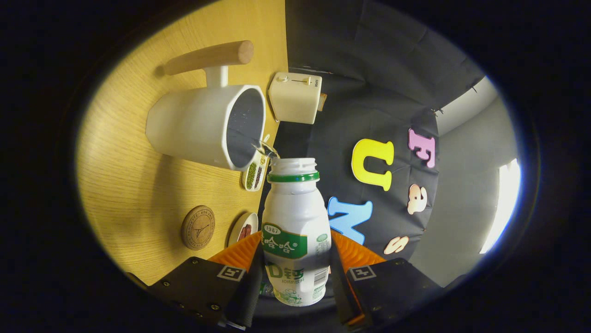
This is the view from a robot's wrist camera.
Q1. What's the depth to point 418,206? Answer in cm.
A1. Somewhere near 73.5 cm.

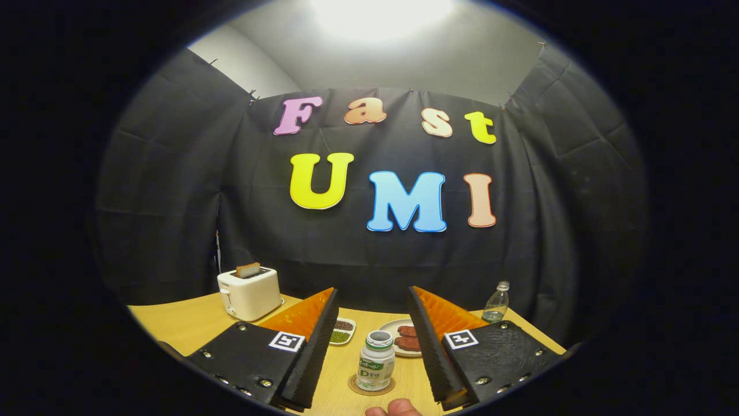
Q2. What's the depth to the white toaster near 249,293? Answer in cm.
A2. Somewhere near 42.8 cm.

